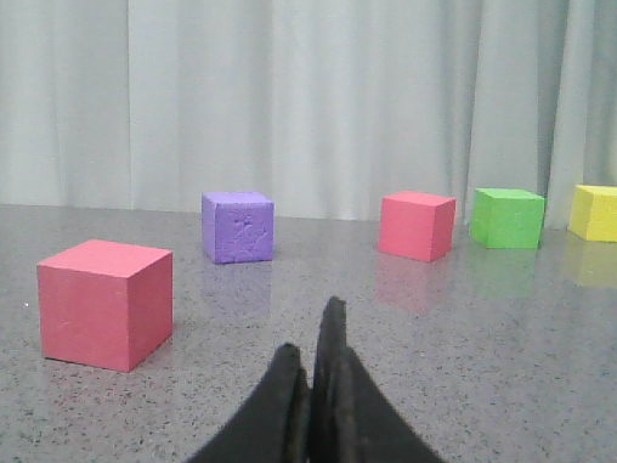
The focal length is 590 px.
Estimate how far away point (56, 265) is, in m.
0.35
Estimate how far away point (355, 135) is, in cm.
76.7
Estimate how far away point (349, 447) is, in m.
0.08
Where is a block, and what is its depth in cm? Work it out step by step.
Location: (106, 291)
Edge pixels: (39, 305), (171, 305)
Apparent size = 171 - 39 = 132 px
True size: about 8.0 cm
Distance = focal length * true size / apparent size = 590 * 8.0 / 132 = 35.8 cm
